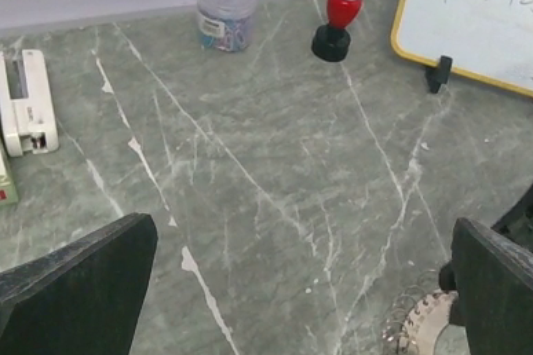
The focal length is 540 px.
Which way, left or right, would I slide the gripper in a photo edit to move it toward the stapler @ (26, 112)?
Left.
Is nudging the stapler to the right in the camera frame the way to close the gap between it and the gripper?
Yes.
